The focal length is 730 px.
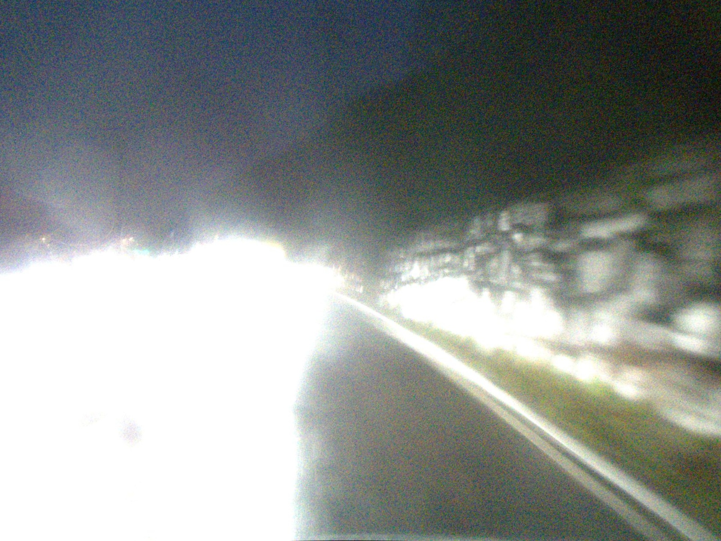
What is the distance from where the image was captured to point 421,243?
23436 millimetres

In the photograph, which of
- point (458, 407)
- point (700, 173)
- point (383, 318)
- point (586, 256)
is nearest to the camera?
point (700, 173)

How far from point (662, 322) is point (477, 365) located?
3.81 metres

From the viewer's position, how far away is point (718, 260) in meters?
6.17

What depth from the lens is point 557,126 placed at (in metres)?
19.7

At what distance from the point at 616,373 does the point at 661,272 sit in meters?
1.22

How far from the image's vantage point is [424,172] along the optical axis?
41890 millimetres

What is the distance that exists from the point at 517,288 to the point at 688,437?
6477 mm

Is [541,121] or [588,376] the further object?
[541,121]

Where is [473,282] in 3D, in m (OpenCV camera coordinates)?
(2.45, 0.24, 15.81)

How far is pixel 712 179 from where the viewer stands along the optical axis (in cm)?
655

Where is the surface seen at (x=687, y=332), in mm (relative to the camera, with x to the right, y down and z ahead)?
(2994, 539, 6714)

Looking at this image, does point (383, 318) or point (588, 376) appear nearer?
point (588, 376)

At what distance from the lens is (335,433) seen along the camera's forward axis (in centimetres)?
675

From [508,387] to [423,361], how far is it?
3.29m

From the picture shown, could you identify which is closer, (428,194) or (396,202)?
(428,194)

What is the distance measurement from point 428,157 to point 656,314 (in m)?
35.4

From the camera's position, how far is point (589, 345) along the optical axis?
9.01m

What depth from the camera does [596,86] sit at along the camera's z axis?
16528mm

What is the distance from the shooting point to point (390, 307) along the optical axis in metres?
25.1

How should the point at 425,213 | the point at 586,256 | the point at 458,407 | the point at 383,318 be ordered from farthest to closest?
the point at 425,213
the point at 383,318
the point at 586,256
the point at 458,407

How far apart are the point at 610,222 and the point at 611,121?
9.33 metres

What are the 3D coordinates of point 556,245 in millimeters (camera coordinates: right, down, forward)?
(2870, -357, 10717)
